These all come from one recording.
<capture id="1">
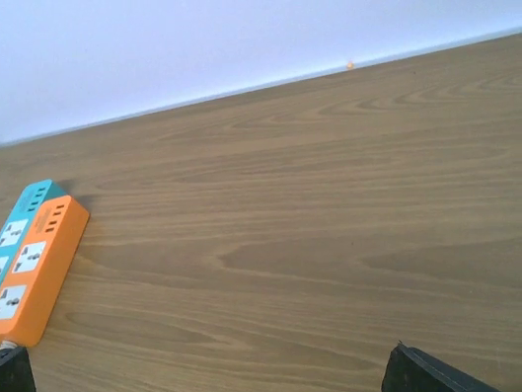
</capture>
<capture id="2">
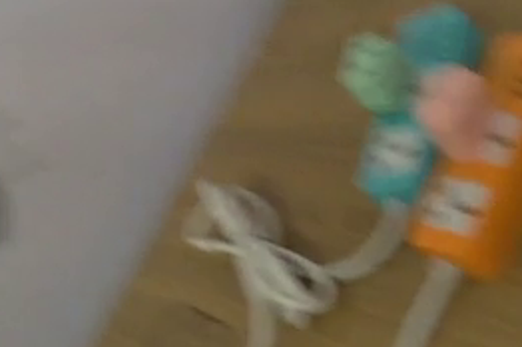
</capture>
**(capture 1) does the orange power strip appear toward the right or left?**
left

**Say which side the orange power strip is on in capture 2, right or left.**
right

